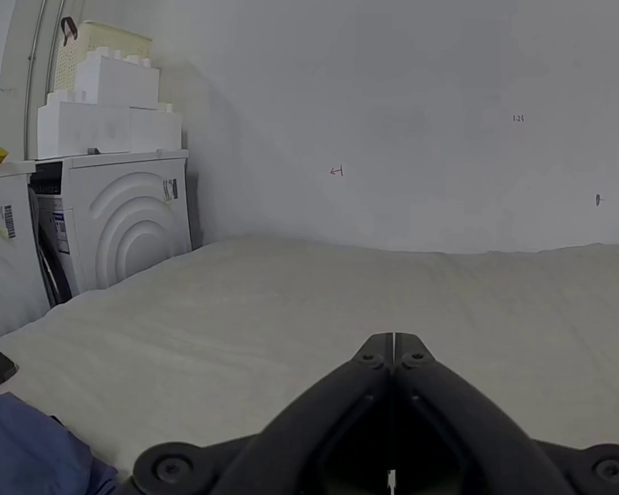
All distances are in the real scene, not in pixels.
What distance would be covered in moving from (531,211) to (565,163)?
0.729ft

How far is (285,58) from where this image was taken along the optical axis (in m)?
1.075

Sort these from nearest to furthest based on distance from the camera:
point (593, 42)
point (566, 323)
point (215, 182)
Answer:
point (566, 323) → point (593, 42) → point (215, 182)

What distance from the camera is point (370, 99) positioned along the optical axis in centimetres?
101.4

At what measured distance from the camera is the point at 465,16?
31.94 inches

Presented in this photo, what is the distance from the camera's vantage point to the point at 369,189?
3.615 feet

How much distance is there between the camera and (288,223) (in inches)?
48.92

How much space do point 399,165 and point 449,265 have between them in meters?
0.392

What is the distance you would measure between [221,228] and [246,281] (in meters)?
0.608

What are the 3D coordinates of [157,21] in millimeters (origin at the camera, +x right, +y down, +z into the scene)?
(-822, -1027, 1231)

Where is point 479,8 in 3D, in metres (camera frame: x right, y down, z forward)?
(0.547, -0.824, 0.785)

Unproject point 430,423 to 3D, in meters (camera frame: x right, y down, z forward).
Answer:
(0.027, 0.046, 0.071)

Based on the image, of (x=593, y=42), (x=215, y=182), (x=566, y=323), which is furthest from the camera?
(x=215, y=182)

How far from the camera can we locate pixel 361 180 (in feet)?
3.620

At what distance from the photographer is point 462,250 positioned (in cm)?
104.1

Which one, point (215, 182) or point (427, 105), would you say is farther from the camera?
point (215, 182)

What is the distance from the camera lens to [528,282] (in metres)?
0.666

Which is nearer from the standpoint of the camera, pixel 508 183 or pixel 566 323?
pixel 566 323

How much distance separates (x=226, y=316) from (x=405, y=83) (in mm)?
902

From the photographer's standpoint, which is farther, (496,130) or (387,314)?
(496,130)

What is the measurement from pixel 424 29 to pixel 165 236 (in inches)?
46.36

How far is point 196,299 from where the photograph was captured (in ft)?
2.330

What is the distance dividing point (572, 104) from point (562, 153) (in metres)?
0.191
